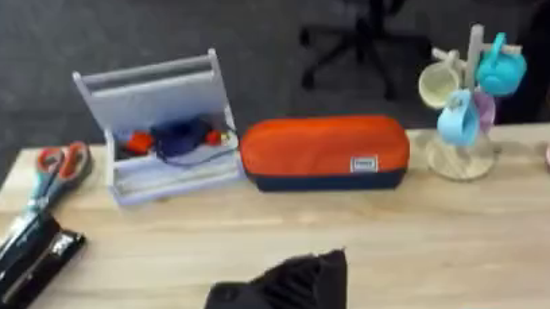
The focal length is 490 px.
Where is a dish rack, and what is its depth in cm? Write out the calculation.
Pixel: (142, 97)
Endpoints: (104, 138), (229, 110)
Size in the image = sqrt((229 - 104)^2 + (138 - 110)^2) = 128 px
Actual size: about 18.4 cm
Depth = focal length * actual size / size in the image = 490 * 18.4 / 128 = 70.4 cm
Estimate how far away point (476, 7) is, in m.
2.719
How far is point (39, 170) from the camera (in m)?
0.715
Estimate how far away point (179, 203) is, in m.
0.699
